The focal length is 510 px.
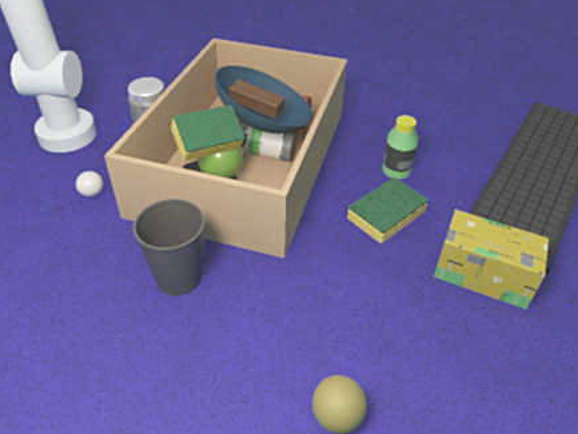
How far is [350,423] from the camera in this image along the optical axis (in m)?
0.532

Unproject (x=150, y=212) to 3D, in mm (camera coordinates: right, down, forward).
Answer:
(-176, -6, 651)

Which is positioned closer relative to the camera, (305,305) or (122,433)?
(122,433)

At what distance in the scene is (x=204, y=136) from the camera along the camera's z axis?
73.5 cm

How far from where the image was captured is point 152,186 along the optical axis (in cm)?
70.9

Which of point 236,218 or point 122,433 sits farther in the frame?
point 236,218

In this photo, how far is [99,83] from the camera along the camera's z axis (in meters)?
1.055

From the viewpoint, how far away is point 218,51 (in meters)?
0.960

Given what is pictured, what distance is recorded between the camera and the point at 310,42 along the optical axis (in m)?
1.211

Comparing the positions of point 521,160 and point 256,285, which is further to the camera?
point 521,160

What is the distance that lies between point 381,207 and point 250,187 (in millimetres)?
222

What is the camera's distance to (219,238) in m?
0.745

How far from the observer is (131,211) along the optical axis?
0.763m

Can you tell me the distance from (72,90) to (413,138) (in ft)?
1.848

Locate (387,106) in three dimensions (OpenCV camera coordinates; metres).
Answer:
(0.199, -0.224, 1.018)

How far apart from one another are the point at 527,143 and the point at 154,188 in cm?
65.7

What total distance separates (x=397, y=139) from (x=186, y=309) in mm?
415
